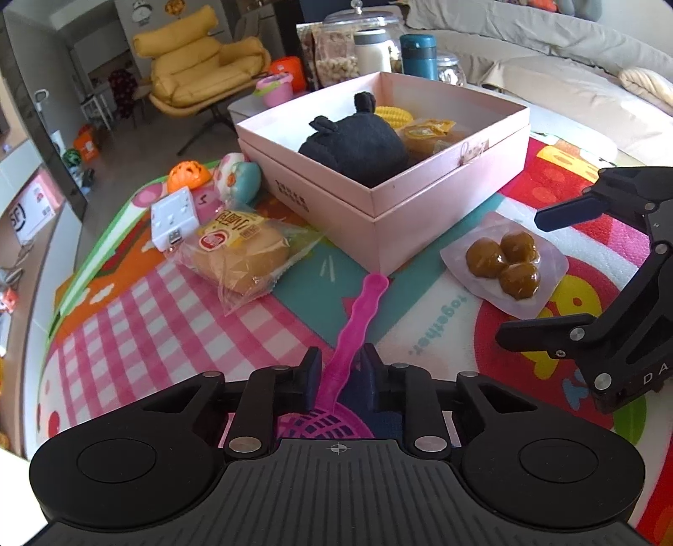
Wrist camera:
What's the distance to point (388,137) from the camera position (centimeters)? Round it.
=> 22 centimeters
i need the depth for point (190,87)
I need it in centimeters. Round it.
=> 139 centimeters
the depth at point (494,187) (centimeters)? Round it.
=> 23 centimeters
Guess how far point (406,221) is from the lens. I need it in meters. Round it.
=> 0.18 meters
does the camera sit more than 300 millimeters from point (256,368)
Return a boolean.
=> false
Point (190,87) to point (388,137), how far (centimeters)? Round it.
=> 174 centimeters
